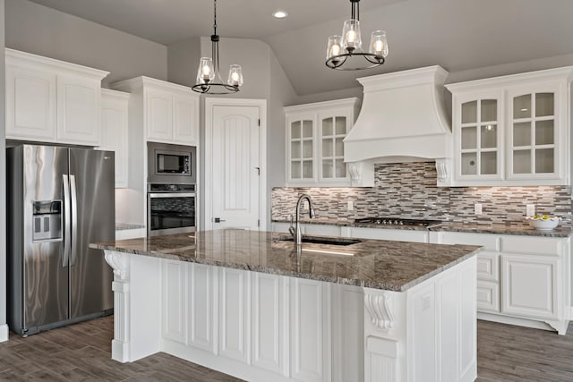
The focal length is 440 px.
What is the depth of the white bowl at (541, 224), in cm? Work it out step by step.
Edges: (527, 218), (560, 218)
Real size: about 30.5 cm
Apparent size = 560 - 527 = 33 px
Depth = focal length * real size / apparent size = 440 * 30.5 / 33 = 406.7 cm
